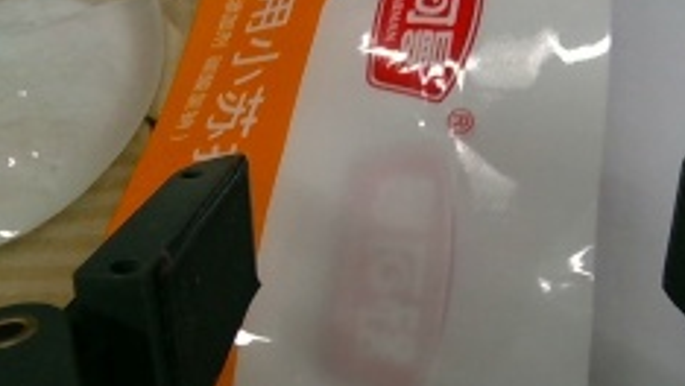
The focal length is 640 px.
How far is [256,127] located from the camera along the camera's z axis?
13.2cm

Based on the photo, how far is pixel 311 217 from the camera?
0.121 meters

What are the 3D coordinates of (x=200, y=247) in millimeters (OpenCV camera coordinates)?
(-17, 6, 79)

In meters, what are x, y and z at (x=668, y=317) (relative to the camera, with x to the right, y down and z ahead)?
(0.065, 0.025, 0.121)

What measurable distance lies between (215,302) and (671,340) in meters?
0.089

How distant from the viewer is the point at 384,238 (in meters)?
0.118

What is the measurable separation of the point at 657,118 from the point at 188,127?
0.106 m

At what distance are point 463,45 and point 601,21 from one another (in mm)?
29

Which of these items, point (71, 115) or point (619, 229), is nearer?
point (619, 229)

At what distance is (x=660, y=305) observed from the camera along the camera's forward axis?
12.3 centimetres

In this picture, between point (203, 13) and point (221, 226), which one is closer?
point (221, 226)

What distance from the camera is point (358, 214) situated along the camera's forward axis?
120 millimetres

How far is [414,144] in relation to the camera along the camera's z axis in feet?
0.395

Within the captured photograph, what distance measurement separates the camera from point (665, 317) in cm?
12.1

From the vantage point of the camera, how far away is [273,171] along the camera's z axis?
12.6 centimetres

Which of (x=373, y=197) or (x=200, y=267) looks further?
(x=373, y=197)

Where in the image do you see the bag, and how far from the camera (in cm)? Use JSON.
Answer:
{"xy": [370, 188], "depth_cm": 12.0}
